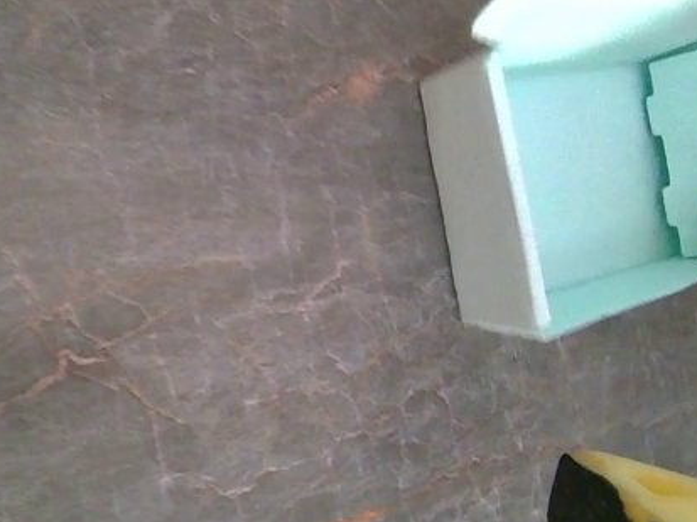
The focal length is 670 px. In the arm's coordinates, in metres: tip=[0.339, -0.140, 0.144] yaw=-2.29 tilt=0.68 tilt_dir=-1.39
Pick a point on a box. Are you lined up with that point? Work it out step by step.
Box: pixel (572, 166)
Going straight down, the gripper lands at: (78, 378)
Error right in the picture ≈ 0.218 m
Error up in the picture ≈ 0.081 m
Picture right, in the arm's axes = (cos(yaw), sin(yaw)) = (cos(-2.29), sin(-2.29)) = (-0.659, -0.752)
Picture up, in the arm's axes = (-sin(yaw), cos(yaw)) = (0.752, -0.659)
Move = error right · picture right + error up · picture up = 0.218 · (-0.659, -0.752) + 0.081 · (0.752, -0.659) = (-0.083, -0.217) m
Target = tip + move = (0.339, -0.140) + (-0.083, -0.217) = (0.256, -0.357) m
Distance to move = √((-0.083)² + (-0.217)²) = 0.232 m
Lined up (within 0.02 m)? 0.232 ≥ 0.02, so no
